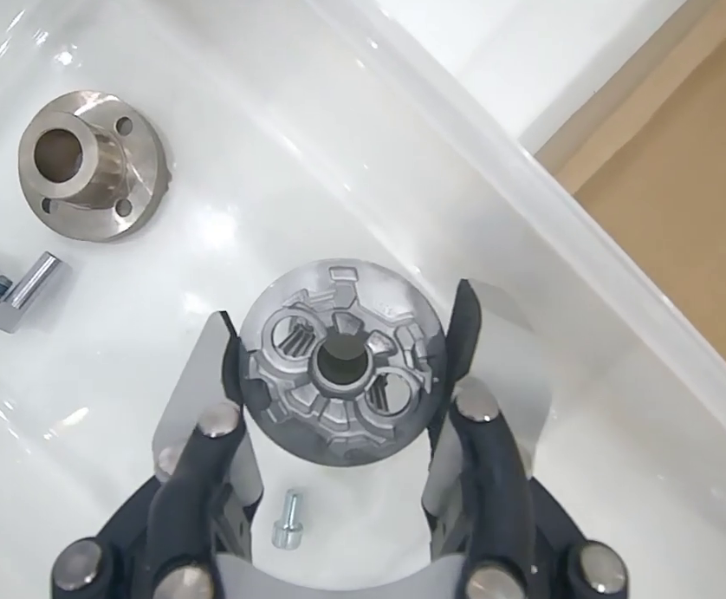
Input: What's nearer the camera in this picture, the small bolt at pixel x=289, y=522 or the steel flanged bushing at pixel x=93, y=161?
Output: The steel flanged bushing.
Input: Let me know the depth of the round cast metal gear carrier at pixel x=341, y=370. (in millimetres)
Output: 101 mm.
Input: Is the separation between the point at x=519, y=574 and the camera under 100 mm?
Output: Yes.
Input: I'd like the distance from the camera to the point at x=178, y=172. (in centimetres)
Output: 16.2 cm.
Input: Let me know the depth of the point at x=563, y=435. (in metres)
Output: 0.175 m.
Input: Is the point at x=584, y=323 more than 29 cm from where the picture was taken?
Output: No.
